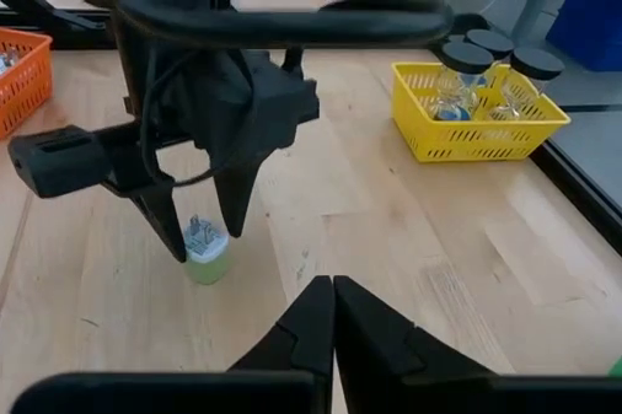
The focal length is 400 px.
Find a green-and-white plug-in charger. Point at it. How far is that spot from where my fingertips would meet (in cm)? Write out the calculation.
Where the fingertips would meet: pixel (331, 290), depth ≈ 10.9 cm
Green-and-white plug-in charger: pixel (207, 241), depth ≈ 27.4 cm
Forward = object depth - fingertip depth = 27.4 - 10.9 = 16.5 cm
Right of the fingertips ≈ -6.9 cm
Down from the fingertips ≈ -0.5 cm
Straight-line distance = √(forward² + right² + down²) = √(16.5² + (-6.9)² + (-0.5)²) = 17.9 cm
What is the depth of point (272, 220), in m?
0.337
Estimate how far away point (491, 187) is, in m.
0.394
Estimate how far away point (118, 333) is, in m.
0.259
